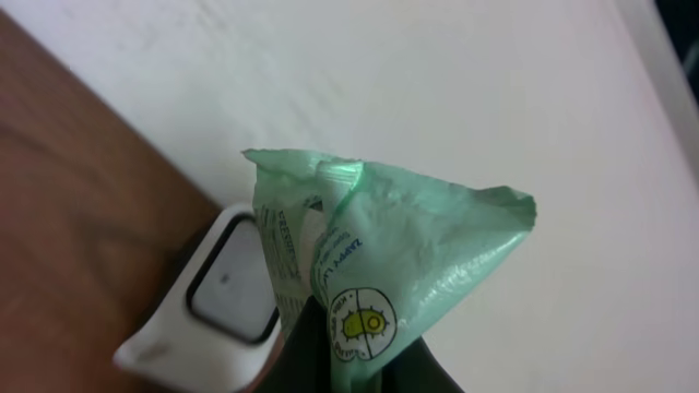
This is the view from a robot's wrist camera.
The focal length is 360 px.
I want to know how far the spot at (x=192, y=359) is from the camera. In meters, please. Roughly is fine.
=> Its depth is about 0.22 m.
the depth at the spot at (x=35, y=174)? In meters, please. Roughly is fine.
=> Approximately 0.25 m.
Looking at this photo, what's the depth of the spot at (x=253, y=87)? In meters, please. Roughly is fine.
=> About 0.28 m from the camera.
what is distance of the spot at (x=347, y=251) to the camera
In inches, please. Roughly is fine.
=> It's roughly 3 in from the lens.
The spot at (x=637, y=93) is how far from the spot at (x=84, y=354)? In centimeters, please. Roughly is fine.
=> About 41 cm apart.
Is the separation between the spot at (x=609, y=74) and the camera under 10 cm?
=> nope
